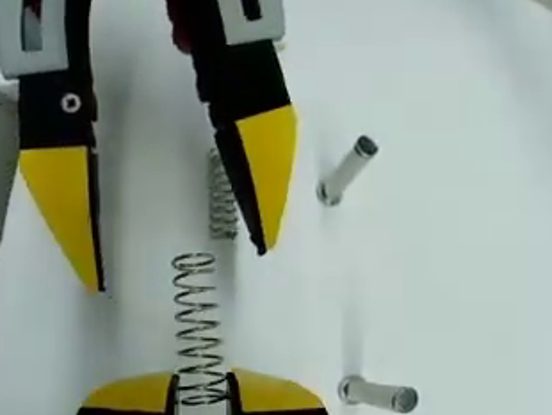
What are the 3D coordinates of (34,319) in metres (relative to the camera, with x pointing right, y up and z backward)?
(-0.127, -0.062, -0.166)

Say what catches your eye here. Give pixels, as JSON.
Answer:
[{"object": "spring", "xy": [196, 319]}]

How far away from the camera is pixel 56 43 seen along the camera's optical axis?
0.09 meters

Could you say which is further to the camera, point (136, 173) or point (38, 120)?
point (136, 173)

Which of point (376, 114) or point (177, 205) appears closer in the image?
point (177, 205)

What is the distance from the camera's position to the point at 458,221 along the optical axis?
0.24m

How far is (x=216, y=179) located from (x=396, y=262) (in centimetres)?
12.0

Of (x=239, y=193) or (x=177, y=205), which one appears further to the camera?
(x=177, y=205)

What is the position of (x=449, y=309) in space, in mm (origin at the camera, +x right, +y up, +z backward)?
(114, -63, -219)

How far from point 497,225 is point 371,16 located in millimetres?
208

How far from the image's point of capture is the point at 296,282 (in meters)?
0.20

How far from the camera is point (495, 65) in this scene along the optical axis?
335 mm

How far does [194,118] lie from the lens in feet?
0.76

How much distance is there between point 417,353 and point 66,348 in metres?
0.20

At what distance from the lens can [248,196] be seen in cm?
12.1

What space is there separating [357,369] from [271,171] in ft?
0.43

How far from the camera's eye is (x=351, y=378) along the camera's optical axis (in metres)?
0.19

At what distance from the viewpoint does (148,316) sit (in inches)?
7.14
